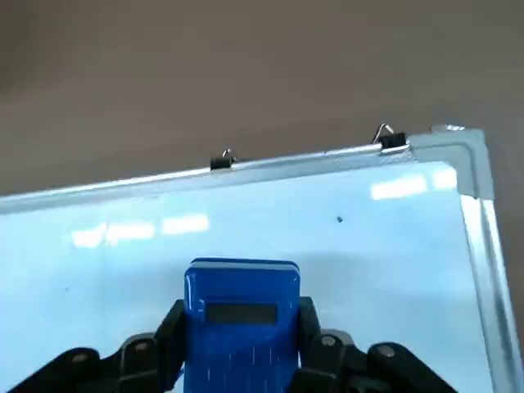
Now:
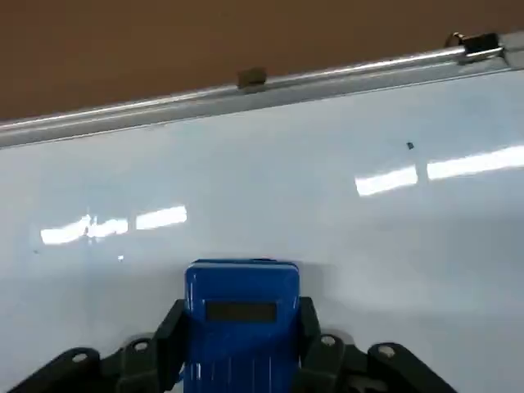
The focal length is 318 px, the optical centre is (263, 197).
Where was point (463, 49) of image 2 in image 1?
[380, 145]
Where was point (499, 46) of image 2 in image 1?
[406, 144]
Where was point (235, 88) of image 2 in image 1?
[208, 170]
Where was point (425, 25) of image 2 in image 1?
[359, 117]
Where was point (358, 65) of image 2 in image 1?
[301, 155]
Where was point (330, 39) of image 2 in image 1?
[285, 127]
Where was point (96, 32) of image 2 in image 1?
[108, 116]
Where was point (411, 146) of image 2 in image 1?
[340, 220]
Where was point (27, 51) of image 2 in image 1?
[58, 130]
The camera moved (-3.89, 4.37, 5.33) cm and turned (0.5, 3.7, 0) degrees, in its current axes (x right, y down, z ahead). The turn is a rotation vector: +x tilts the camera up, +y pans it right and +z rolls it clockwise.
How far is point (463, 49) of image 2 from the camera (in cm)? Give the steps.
In image 1: (380, 145)
Lens distortion: small
With the camera's turn undone = (380, 145) rotated by (-0.5, -3.7, 0) degrees = (357, 149)
Shift in x = 357 - 463 = -106 px
Pixels from centre = 357 - 263 = 94 px
Depth = (focal length * move right - pixels from centre * move ahead) / shift = (318 * (-3.89) - 94 * 5.33) / (-106) = (-1237.02 - 501.02) / (-106) = -1738.04 / (-106) = 16.4 cm
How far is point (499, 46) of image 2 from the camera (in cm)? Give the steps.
In image 1: (406, 144)
Lens distortion: small
With the camera's turn undone = (406, 144) rotated by (-0.5, -3.7, 0) degrees = (382, 148)
Shift in x = 382 - 499 = -117 px
Pixels from centre = 382 - 263 = 119 px
Depth = (focal length * move right - pixels from centre * move ahead) / shift = (318 * (-3.89) - 119 * 5.33) / (-117) = (-1237.02 - 634.27) / (-117) = -1871.29 / (-117) = 16.0 cm
